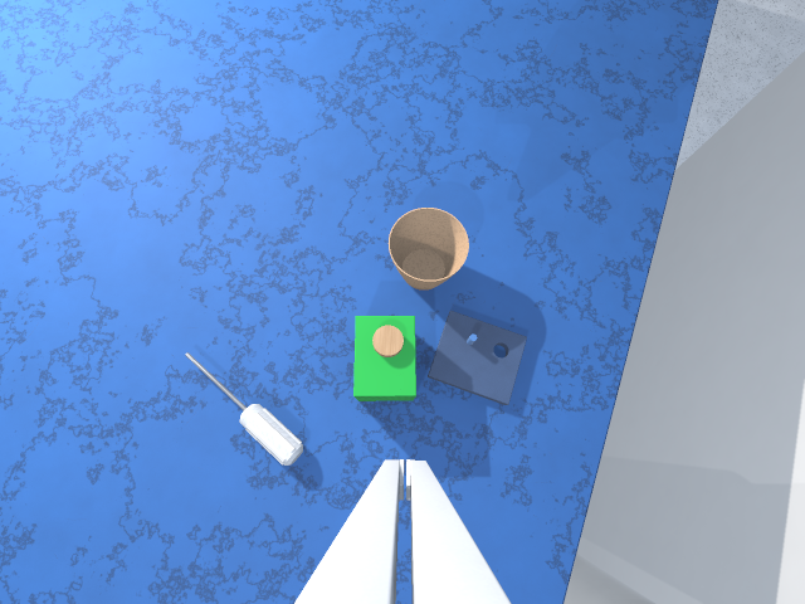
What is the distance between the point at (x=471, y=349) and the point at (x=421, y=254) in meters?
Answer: 0.103
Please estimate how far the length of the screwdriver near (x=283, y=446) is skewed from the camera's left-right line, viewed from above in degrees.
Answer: 40
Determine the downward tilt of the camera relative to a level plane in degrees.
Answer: 73
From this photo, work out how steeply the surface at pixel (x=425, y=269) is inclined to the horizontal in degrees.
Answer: 0
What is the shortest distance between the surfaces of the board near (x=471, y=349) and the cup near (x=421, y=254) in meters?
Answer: 0.025
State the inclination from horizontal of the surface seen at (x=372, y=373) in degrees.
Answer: 0
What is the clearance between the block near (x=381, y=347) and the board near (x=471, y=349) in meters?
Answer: 0.013
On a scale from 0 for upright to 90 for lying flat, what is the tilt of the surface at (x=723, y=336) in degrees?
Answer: 0
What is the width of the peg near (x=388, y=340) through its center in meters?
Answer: 0.024
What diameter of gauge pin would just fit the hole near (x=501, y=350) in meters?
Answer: 0.014
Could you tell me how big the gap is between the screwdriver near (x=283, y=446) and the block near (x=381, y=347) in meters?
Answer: 0.056
